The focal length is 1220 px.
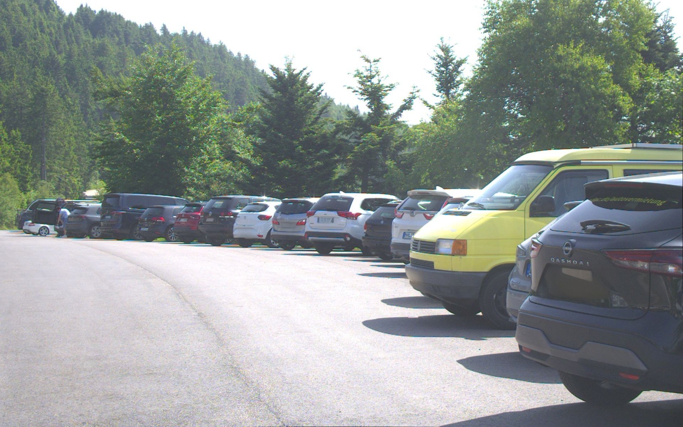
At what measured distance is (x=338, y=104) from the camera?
5370 cm

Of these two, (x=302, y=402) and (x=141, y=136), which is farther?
(x=141, y=136)

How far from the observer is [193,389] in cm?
907

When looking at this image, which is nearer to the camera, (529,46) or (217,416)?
(217,416)

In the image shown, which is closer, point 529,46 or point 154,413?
point 154,413

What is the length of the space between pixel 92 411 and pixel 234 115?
54.8 meters

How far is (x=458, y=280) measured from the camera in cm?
1282

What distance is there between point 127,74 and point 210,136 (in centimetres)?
1171

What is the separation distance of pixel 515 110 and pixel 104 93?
38246mm

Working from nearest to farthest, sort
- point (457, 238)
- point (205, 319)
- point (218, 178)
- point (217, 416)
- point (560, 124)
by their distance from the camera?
point (217, 416) < point (457, 238) < point (205, 319) < point (560, 124) < point (218, 178)

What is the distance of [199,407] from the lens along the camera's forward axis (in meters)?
8.24

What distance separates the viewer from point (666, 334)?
6.50m

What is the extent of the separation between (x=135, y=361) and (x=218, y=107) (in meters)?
49.4

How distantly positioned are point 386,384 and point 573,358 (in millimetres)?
2253

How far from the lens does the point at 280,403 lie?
8385mm

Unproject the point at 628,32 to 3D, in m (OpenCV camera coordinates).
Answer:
(8.12, -4.93, 34.28)

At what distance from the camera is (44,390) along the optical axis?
8964 mm

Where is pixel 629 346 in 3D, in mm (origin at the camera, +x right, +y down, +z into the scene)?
(1629, 767, 6850)

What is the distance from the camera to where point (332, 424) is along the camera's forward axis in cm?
768

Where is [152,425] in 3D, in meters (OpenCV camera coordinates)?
(-1.18, 1.36, 7.70)

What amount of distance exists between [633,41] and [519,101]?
363 cm

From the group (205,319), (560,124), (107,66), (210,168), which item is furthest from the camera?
(107,66)

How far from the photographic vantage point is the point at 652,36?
116 feet
